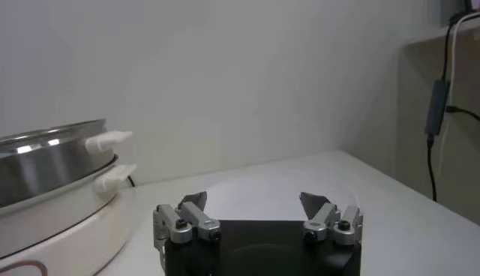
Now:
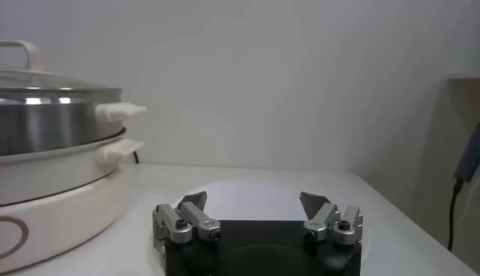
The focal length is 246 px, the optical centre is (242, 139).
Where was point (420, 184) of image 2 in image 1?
[401, 145]
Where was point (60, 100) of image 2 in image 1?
[49, 142]
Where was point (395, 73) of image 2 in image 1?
[356, 49]
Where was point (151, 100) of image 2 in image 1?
[134, 123]
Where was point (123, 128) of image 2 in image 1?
[114, 156]
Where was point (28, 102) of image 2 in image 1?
[19, 151]
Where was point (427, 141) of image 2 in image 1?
[398, 105]
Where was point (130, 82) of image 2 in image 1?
[109, 110]
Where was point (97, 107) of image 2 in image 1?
[86, 141]
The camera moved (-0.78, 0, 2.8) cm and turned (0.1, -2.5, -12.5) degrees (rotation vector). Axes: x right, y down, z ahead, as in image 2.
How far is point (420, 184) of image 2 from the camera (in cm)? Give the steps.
In image 1: (401, 145)
Lens distortion: small
Corrected for the turn = (401, 145) rotated by (-0.1, 2.5, 12.5) degrees = (411, 182)
Parallax in x = 411 - 420 = -9 px, too small to triangulate
Depth ≈ 72.1 cm
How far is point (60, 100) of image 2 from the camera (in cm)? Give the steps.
In image 1: (49, 142)
Lens distortion: small
Corrected for the turn = (49, 142) rotated by (-0.1, 2.5, 12.5) degrees = (69, 103)
Parallax in x = 69 - 60 = 9 px, too small to triangulate
Depth ≈ 29.6 cm
